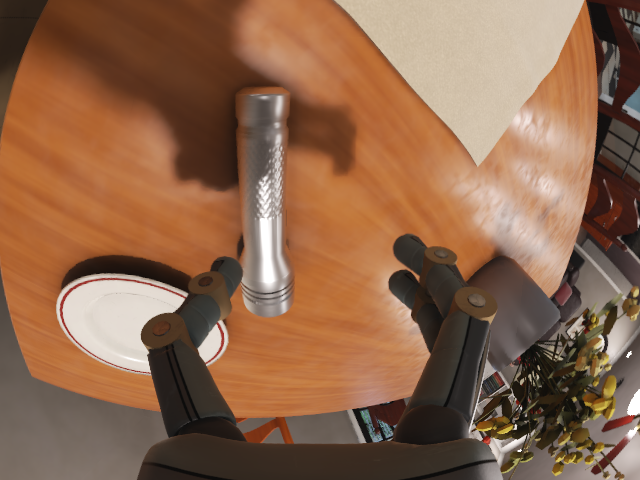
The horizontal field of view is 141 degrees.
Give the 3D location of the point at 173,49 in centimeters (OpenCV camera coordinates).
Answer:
(-8.1, -10.5, 10.0)

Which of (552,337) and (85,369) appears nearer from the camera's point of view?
(85,369)

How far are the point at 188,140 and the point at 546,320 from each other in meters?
0.48

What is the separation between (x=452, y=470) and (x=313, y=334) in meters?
0.32

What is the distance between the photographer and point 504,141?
0.721 feet

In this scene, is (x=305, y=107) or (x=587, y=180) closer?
(x=305, y=107)

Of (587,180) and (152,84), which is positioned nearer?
(152,84)

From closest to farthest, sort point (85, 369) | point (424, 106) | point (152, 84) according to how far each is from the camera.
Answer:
point (152, 84) → point (424, 106) → point (85, 369)

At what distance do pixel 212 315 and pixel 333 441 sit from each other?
189.2 cm

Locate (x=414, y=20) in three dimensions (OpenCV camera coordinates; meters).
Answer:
(0.064, -0.148, 0.123)

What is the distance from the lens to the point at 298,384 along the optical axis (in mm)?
448

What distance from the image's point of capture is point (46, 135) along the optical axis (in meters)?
0.09

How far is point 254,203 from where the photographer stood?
148 millimetres

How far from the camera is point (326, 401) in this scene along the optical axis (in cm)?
60.8

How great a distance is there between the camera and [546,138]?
0.24 metres

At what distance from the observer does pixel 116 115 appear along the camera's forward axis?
10.9 cm

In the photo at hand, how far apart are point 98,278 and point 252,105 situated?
173 mm

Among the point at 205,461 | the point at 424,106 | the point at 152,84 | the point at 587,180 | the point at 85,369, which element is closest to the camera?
the point at 205,461

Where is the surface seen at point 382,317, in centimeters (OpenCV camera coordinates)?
(9.2, 11.4, 36.3)

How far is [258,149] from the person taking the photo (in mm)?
129

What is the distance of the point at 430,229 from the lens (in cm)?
26.8

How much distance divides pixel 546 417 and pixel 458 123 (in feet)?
1.49

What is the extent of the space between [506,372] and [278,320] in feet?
17.96
